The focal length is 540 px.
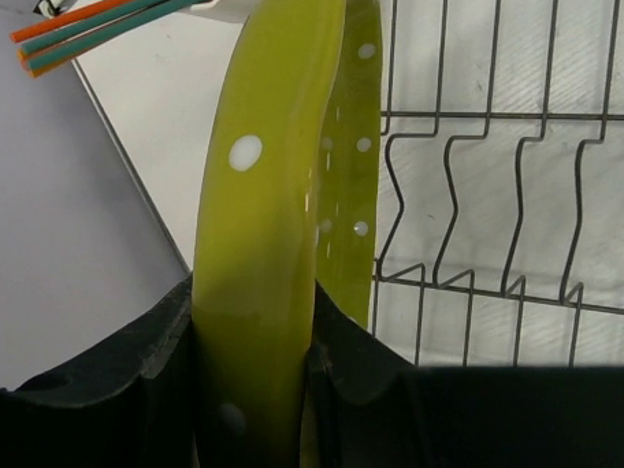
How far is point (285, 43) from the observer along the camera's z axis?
0.350 ft

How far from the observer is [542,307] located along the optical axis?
0.348 meters

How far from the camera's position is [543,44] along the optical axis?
321 millimetres

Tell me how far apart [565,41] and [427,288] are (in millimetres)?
172

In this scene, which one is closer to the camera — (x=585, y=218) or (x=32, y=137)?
(x=585, y=218)

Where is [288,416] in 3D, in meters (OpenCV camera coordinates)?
(-0.004, 0.032, 0.096)

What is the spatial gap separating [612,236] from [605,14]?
12.8cm

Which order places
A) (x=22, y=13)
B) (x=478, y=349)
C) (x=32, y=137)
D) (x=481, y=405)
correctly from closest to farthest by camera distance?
1. (x=481, y=405)
2. (x=478, y=349)
3. (x=32, y=137)
4. (x=22, y=13)

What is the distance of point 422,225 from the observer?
1.200 feet

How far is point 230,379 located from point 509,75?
0.295 m

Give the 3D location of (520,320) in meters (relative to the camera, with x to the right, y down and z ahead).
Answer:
(0.131, 0.055, 0.347)

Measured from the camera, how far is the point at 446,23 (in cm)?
33.5

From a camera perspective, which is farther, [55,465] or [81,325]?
[81,325]

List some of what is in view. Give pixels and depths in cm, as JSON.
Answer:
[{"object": "plate", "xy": [266, 212], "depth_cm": 9.6}]

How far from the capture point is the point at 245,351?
9.6cm

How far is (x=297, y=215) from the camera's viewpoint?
3.80 inches

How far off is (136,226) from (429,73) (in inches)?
11.05

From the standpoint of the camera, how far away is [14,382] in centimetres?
31.2
